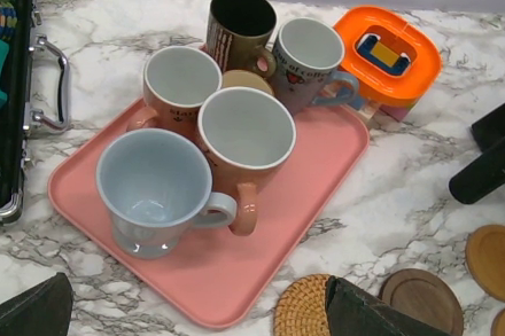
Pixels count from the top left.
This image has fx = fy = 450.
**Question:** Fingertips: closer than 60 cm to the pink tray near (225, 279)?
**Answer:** yes

